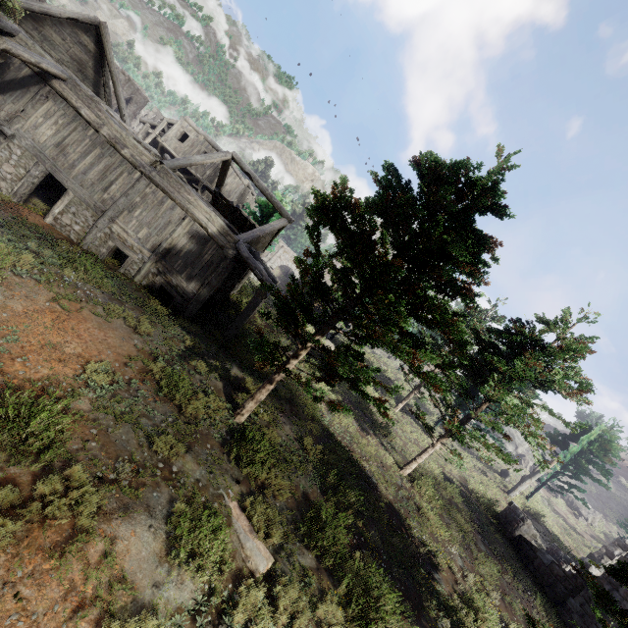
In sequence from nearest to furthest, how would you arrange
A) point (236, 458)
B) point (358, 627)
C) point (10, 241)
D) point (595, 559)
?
point (358, 627)
point (236, 458)
point (10, 241)
point (595, 559)

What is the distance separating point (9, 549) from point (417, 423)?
89.8ft

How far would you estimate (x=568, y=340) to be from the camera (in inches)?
550

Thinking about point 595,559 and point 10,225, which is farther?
point 595,559

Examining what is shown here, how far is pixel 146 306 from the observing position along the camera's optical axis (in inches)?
450

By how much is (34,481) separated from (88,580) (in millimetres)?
1693

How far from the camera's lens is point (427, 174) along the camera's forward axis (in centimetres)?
883

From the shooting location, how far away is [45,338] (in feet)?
23.8

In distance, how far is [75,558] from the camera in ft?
14.2

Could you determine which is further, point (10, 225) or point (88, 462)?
point (10, 225)

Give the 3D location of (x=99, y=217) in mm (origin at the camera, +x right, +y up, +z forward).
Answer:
(-8845, 3987, 12953)

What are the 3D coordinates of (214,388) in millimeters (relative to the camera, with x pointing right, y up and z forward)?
(-3353, -2494, 10570)

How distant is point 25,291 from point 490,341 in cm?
1917

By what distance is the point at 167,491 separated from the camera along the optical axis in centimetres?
617

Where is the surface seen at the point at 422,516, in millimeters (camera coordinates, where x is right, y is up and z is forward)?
(4662, -8712, 13500)

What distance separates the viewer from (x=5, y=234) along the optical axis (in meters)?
9.34

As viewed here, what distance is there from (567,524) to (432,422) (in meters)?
19.7

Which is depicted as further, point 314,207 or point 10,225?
point 10,225

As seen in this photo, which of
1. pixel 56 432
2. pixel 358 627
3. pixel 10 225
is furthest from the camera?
pixel 10 225

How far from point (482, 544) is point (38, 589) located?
58.1 feet

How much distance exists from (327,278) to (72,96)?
33319 millimetres

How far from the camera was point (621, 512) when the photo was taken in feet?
169

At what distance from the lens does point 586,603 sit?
13945 mm
